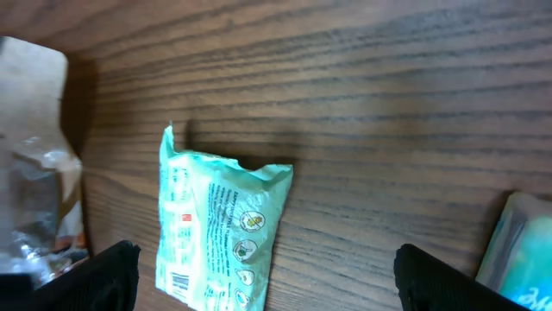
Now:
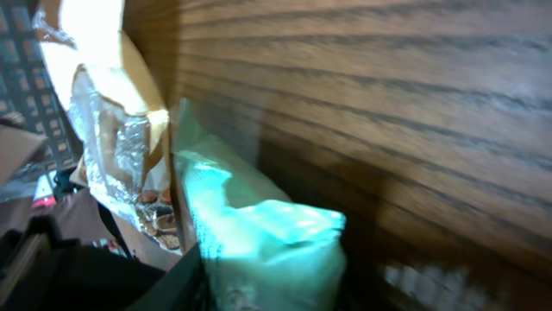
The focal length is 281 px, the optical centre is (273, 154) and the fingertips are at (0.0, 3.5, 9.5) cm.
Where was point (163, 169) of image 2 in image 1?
[77, 214]
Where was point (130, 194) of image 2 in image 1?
[43, 245]
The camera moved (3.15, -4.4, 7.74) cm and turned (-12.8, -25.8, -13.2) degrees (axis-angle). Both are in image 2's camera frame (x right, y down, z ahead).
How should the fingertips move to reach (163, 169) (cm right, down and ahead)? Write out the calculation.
In image 1: (77, 214)
Lens distortion: small
Corrected for the turn = (77, 214) rotated by (12.8, 25.8, 13.2) degrees = (228, 120)
Disparity in x = 228 - 163 = 65 px
Pixels from centre = 228 - 273 = -45 px
Depth = (focal length × move right - pixels from centre × move ahead) / disparity = (281 × 3.15 - (-45) × 7.74) / 65 = (885.15 - (-348.3)) / 65 = 1233.45 / 65 = 19.0 cm
Right of the camera = (x - centre x) × depth / focal length = (163 - 273) × 19.0 / 281 = -7.4 cm
Down from the camera = (y - centre y) × depth / focal length = (169 - 154) × 19.0 / 281 = 1.0 cm
Offset = (right, down, depth) - fingertips = (-7.4, 1.0, 19.0) - (0.0, 3.5, 9.5) = (-7.4, -2.5, 9.5) cm
Between the fingers? no
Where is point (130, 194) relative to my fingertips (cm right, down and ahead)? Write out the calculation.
In image 1: (43, 245)
Lens distortion: small
Corrected for the turn = (43, 245) rotated by (12.8, 25.8, 13.2) degrees = (204, 138)
Disparity in x = 204 - 130 = 74 px
Pixels from centre = 204 - 273 = -69 px
Depth = (focal length × move right - pixels from centre × move ahead) / disparity = (281 × 3.15 - (-69) × 7.74) / 74 = (885.15 - (-534.06)) / 74 = 1419.21 / 74 = 19.2 cm
Right of the camera = (x - centre x) × depth / focal length = (130 - 273) × 19.2 / 281 = -9.8 cm
Down from the camera = (y - centre y) × depth / focal length = (194 - 154) × 19.2 / 281 = 2.7 cm
Offset = (right, down, depth) - fingertips = (-9.8, 2.7, 19.2) - (0.0, 3.5, 9.5) = (-9.8, -0.8, 9.7) cm
Between the fingers? no
